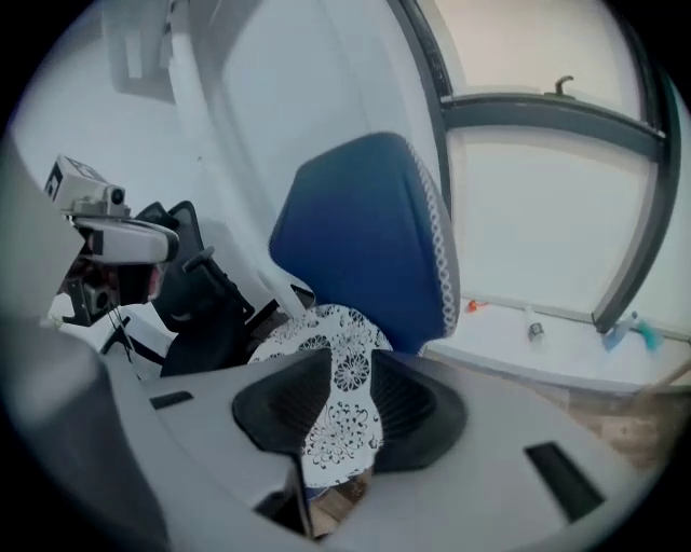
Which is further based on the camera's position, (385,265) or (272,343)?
(272,343)

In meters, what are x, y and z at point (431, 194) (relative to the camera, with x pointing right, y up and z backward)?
(0.085, 0.080, -0.149)

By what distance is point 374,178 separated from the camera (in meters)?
0.194

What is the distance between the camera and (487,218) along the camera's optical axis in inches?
19.98

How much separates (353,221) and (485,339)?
2.583 ft

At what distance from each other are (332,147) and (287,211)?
236mm

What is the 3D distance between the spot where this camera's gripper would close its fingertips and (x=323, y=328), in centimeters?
32.3

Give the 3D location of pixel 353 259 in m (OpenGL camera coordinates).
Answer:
(0.008, 0.021, -0.270)

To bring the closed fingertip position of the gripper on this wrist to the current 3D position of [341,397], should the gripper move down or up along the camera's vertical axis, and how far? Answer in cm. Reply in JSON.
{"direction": "down", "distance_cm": 19.5}

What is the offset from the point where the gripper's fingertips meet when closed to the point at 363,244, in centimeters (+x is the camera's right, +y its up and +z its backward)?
(2.8, 9.5, -13.3)

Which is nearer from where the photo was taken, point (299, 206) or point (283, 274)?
point (299, 206)

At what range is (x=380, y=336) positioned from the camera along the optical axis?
1.008 ft

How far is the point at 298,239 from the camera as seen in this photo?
0.364 meters

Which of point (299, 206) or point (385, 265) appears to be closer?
point (385, 265)

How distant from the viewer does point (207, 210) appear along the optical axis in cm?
82.9

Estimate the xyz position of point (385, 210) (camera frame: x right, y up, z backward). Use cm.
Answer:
(4.6, 7.6, -19.2)

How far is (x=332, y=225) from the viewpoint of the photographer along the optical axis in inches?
10.96

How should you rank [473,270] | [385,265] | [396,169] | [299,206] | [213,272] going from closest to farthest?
1. [396,169]
2. [385,265]
3. [299,206]
4. [213,272]
5. [473,270]

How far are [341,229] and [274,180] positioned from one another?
59.9 centimetres

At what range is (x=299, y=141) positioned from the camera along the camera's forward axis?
0.441 m

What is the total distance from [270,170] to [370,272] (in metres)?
0.692

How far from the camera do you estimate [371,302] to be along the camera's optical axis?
29.3 centimetres

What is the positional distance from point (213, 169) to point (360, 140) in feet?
2.098

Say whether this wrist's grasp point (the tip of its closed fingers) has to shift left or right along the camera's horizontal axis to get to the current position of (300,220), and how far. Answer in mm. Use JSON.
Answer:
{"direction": "left", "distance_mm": 99}

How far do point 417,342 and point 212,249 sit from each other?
697 millimetres

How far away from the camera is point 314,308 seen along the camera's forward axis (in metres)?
0.466

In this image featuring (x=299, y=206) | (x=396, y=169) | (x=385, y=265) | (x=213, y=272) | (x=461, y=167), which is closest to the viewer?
(x=396, y=169)
